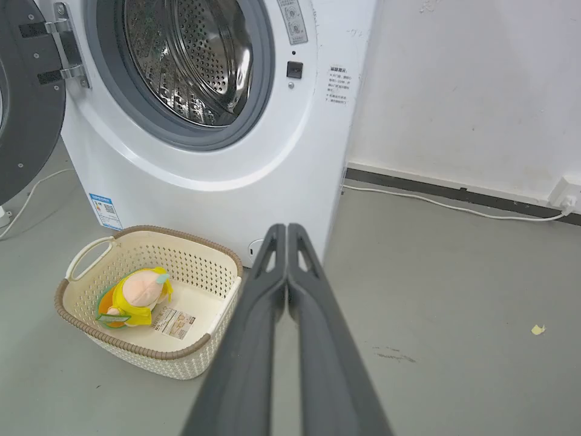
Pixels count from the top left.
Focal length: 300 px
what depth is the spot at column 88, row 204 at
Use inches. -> 35.3 inches
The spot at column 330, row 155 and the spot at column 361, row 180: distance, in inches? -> 25.2 inches
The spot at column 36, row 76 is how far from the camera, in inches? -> 18.1 inches
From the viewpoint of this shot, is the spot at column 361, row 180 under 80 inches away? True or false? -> True
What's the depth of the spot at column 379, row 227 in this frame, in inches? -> 35.7 inches
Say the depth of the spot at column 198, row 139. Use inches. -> 21.5 inches
